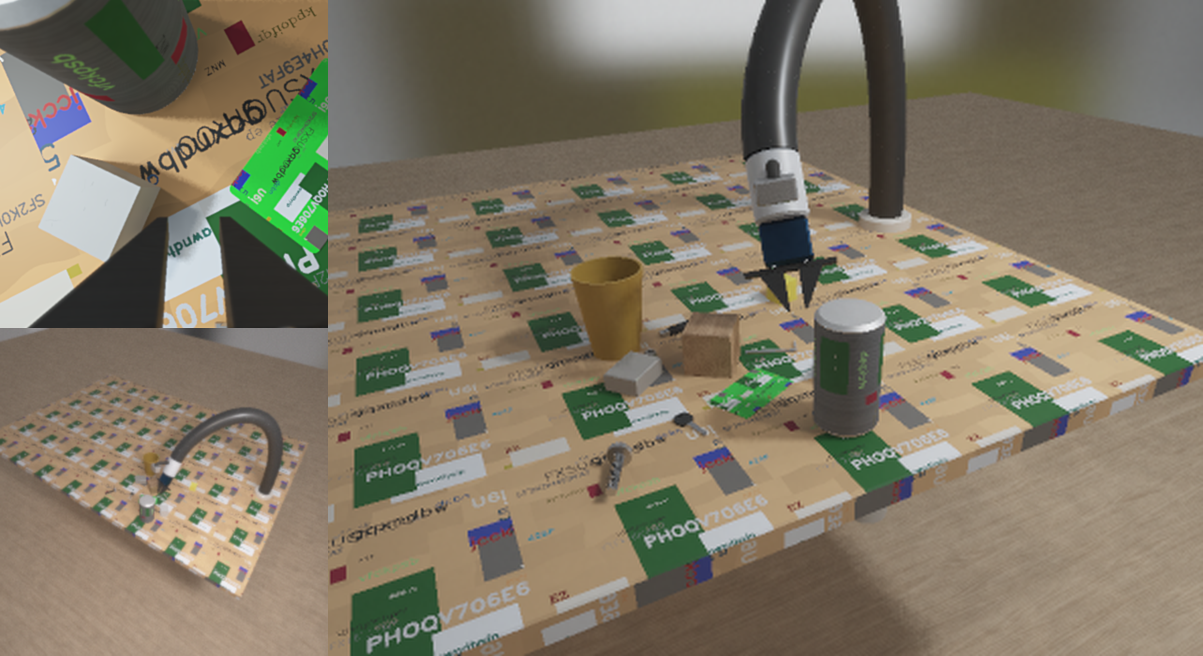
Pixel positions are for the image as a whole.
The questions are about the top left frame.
Input: How far forward must the end effector still travel before its fingertips draw even with the card?
Output: about 7.7 centimetres
Input: how far forward must the claw go to be level with the block at 98,206
Output: about 4.8 centimetres
Input: Give the lateral move that would center the gripper on the card.
Output: right: 6.5 centimetres
Input: From the wrist camera view, is the block at 98,206 on the gripper's left side?
Output: yes
